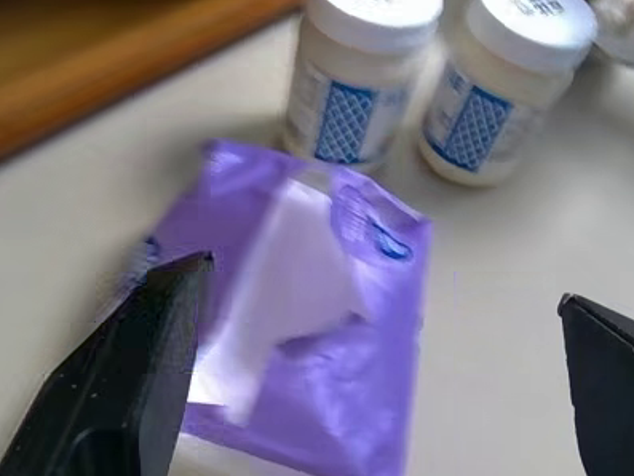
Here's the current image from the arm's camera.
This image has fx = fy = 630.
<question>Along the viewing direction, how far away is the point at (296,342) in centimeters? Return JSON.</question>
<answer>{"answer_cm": 17.6}</answer>
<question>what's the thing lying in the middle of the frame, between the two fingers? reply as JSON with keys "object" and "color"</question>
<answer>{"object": "flat plastic packet", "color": "purple with a white area"}</answer>
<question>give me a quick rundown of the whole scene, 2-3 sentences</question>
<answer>A purple plastic packet with a white area lies on a pale surface, with two white-capped jars with blue patterned labels standing behind it. A brown wooden-looking edge crosses the top left corner. Dark gripper fingers show at the lower left and right edge, and the image is a bit blurry.</answer>
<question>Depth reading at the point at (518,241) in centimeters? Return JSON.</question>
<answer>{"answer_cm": 29.0}</answer>
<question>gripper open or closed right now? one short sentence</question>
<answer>The gripper is open.</answer>
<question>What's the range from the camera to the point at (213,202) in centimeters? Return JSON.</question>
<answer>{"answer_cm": 21.0}</answer>
